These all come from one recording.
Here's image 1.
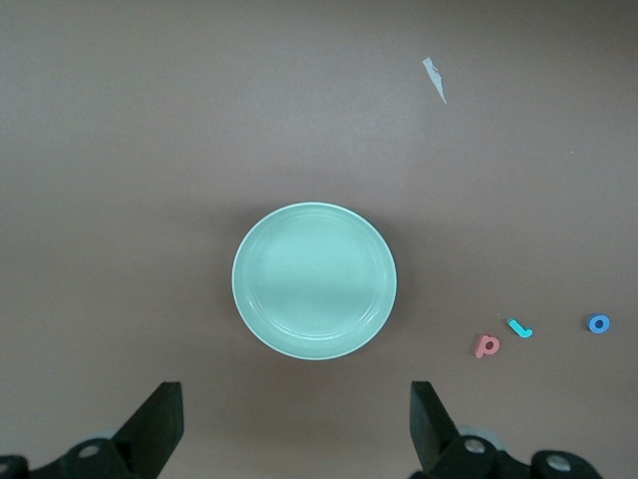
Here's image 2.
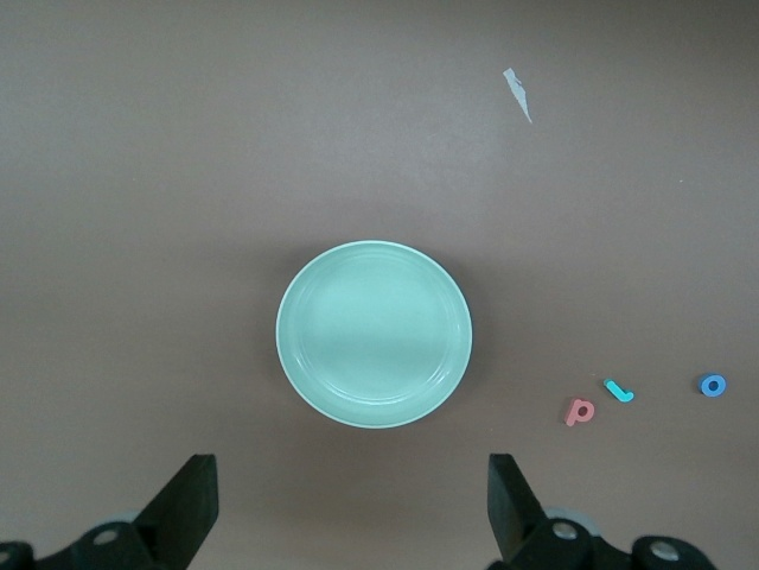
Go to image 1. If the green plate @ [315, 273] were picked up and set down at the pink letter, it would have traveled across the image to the right.
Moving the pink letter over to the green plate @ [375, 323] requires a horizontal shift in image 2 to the left.
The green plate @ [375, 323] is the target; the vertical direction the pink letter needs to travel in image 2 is up.
